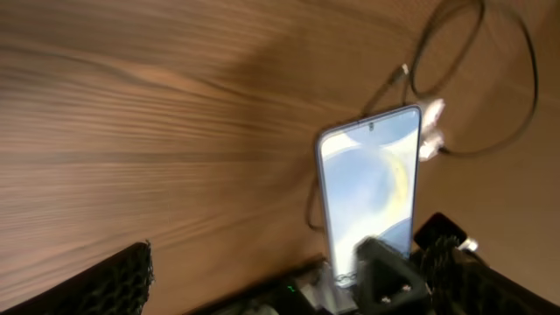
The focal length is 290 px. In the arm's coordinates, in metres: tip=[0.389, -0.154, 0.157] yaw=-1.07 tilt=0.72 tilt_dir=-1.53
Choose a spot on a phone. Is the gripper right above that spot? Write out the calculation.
Phone: at (368, 148)
Where the gripper would land: (127, 72)
Offset right in the image ≈ 0.102 m
Offset up in the image ≈ -0.031 m
Image right, in the arm's axes = (cos(yaw), sin(yaw)) = (cos(-1.07), sin(-1.07)) = (0.480, -0.877)
Image up, in the arm's axes = (-sin(yaw), cos(yaw)) = (0.877, 0.480)
Move = offset right × image right + offset up × image up = 0.102 × (0.480, -0.877) + (-0.031) × (0.877, 0.480) = (0.022, -0.104) m
New position = tip + move = (0.389, -0.154) + (0.022, -0.104) = (0.411, -0.258) m
Length of the move = √(0.022² + (-0.104)²) = 0.106 m
Lined up (within 0.02 m)? 0.106 ≥ 0.02, so no
